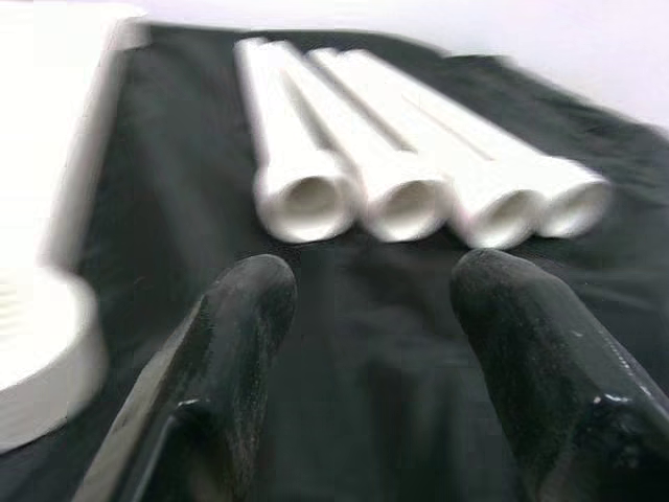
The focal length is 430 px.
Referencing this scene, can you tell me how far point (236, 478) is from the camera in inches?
2.53

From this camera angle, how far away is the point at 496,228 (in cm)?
28.0

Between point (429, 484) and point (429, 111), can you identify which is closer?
point (429, 484)

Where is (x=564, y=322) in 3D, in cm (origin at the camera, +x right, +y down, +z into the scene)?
(3.5, 1.1, 6.4)

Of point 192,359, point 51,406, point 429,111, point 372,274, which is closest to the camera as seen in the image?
point 192,359

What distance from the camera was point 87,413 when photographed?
17.0cm

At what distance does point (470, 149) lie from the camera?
12.95 inches

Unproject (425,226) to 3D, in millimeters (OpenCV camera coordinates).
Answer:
(63, -17, 296)

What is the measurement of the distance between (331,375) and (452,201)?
0.502 ft

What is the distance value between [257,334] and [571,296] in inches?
2.10

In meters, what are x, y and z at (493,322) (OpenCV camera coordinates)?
(0.030, 0.014, 0.080)

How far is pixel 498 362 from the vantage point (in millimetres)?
78

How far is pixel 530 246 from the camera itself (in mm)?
311

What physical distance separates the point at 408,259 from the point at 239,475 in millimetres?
226

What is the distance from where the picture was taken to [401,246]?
0.290 metres

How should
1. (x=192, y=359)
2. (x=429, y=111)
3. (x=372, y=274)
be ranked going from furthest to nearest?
1. (x=429, y=111)
2. (x=372, y=274)
3. (x=192, y=359)

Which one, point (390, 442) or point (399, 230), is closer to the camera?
point (390, 442)

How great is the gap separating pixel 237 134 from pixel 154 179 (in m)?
0.100

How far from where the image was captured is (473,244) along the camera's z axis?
11.13 inches

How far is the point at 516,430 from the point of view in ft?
0.231

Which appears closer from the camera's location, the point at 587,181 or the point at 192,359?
the point at 192,359

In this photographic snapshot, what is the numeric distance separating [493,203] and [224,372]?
0.249 m
